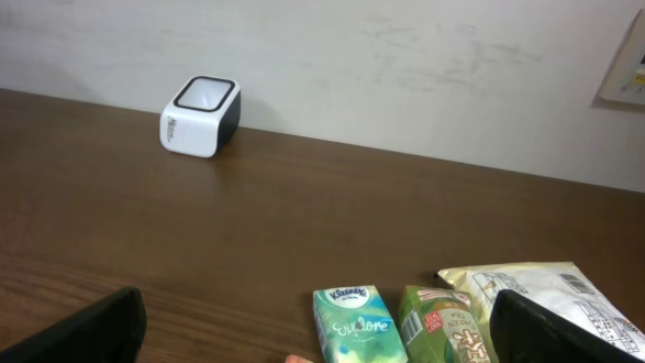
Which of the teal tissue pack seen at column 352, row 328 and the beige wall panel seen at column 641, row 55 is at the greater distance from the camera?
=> beige wall panel
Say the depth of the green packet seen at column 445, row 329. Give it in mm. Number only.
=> 244
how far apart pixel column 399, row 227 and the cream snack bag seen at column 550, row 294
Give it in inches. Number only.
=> 6.8
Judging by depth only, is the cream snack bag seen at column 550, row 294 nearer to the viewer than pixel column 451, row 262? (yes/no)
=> yes
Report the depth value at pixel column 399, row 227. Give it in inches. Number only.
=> 17.1
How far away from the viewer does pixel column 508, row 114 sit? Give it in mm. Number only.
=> 574
